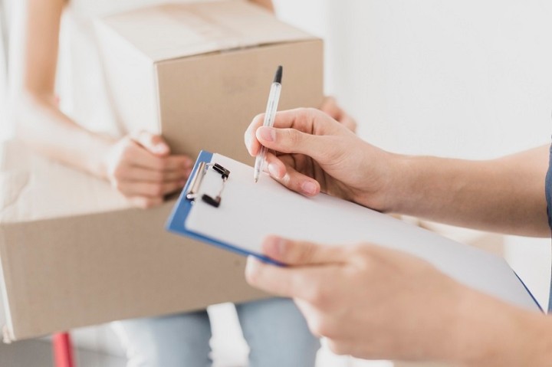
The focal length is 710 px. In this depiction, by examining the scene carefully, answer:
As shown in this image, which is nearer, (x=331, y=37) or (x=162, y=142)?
(x=162, y=142)

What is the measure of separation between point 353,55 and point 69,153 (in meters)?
0.67

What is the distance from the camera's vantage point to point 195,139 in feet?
3.20

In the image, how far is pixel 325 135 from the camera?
757 millimetres

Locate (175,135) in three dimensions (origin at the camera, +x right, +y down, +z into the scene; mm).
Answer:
(-137, -66, 967)

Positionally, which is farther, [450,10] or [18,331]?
[450,10]

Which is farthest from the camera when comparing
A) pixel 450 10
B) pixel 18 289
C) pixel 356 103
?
pixel 356 103

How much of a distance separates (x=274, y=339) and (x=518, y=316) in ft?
1.92

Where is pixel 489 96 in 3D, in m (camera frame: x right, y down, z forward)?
(0.34, -0.14, 1.14)

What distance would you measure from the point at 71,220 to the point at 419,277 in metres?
0.57

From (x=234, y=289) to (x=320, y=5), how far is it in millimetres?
742

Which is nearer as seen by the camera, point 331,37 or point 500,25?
point 500,25

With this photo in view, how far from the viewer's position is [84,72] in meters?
1.24

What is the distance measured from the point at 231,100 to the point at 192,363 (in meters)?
0.40

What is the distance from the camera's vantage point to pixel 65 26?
124 cm

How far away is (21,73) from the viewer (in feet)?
3.62

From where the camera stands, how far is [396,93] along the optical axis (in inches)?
52.9

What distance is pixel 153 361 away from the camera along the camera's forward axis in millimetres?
1025

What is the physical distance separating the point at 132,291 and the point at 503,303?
23.9 inches

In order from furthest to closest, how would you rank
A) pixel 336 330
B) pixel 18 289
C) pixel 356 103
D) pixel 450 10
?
pixel 356 103 → pixel 450 10 → pixel 18 289 → pixel 336 330

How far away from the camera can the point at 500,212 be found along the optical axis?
82 centimetres

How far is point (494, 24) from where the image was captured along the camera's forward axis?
3.60 ft

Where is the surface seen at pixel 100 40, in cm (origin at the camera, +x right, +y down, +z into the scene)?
(-28, -22, 111)
